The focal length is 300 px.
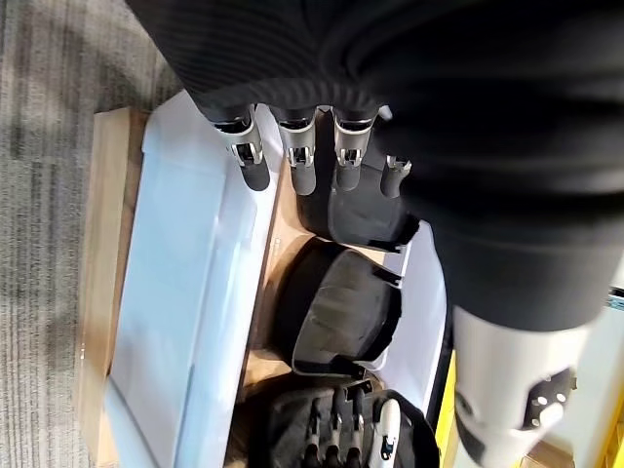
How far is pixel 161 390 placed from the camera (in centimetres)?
31.5

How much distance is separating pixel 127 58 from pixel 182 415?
0.658 m

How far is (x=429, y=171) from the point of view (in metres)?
0.060

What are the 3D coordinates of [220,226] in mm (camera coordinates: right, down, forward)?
(-59, -15, 185)

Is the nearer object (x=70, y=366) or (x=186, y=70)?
(x=186, y=70)

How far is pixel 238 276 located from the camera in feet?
0.607

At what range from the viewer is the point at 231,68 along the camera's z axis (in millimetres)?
75

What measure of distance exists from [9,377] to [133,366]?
382 mm

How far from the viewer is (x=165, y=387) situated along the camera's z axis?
30.9cm

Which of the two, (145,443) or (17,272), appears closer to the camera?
(145,443)

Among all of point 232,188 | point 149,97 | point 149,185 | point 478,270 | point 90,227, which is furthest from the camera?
point 149,97

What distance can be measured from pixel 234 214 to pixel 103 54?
59.8 cm

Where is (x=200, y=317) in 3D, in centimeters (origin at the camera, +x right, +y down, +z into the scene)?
(-7.4, 4.1, 19.2)

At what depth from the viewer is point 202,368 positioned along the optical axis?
189mm

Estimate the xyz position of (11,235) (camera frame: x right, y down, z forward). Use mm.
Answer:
(-522, -28, 516)

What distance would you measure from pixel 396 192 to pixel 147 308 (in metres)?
0.331

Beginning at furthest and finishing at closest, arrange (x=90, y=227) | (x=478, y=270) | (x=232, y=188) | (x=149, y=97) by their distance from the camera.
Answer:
(x=149, y=97), (x=90, y=227), (x=232, y=188), (x=478, y=270)

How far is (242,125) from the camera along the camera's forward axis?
117mm

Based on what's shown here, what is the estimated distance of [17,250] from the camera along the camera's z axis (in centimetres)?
52.5

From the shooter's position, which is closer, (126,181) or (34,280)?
(126,181)

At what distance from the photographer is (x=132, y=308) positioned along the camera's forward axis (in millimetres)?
408

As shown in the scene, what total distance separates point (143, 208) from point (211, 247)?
0.280m

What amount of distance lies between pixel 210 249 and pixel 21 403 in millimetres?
691
